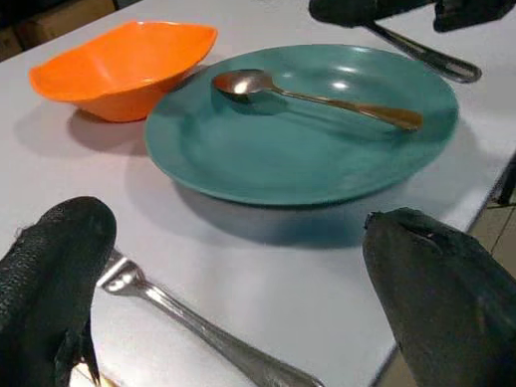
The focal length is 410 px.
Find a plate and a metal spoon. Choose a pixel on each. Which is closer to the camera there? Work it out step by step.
Plate: pixel (274, 148), depth ≈ 31.3 cm
Metal spoon: pixel (236, 84), depth ≈ 35.5 cm
Compare the depths: 31.3 < 35.5
Answer: plate
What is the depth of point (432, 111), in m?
0.278
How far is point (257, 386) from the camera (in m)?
0.186
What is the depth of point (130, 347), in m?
0.213
